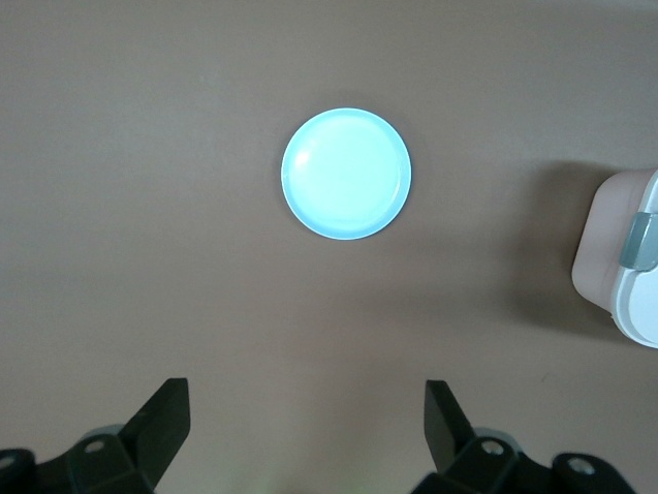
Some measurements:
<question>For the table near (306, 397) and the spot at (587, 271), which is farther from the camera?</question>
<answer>table near (306, 397)</answer>
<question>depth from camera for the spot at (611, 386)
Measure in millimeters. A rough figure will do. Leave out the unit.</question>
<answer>638</answer>
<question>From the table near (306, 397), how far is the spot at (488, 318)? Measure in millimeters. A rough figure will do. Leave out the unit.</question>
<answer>316</answer>
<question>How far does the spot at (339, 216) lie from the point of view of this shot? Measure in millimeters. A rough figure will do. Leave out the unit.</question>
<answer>598</answer>
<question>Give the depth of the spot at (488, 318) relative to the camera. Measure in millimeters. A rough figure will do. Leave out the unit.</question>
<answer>624</answer>
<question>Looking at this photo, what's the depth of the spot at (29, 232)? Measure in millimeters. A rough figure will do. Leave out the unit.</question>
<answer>611</answer>
